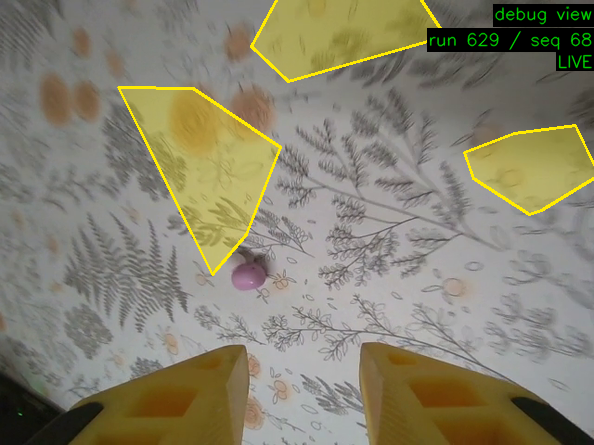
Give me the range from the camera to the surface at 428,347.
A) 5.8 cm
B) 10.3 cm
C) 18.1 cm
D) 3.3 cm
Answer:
C) 18.1 cm
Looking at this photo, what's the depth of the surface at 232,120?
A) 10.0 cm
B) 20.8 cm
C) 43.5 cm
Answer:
B) 20.8 cm
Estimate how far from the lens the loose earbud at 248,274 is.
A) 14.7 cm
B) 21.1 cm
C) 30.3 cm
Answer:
B) 21.1 cm
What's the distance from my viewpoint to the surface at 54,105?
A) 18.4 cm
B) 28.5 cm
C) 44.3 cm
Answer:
B) 28.5 cm
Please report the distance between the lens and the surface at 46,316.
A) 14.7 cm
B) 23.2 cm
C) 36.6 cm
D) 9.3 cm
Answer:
C) 36.6 cm
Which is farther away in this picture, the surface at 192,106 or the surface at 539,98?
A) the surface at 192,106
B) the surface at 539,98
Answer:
A) the surface at 192,106
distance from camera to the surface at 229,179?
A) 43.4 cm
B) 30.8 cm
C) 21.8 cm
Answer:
C) 21.8 cm
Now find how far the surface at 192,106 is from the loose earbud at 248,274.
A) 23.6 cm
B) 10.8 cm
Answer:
B) 10.8 cm
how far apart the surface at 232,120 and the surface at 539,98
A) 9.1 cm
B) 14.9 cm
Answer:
B) 14.9 cm
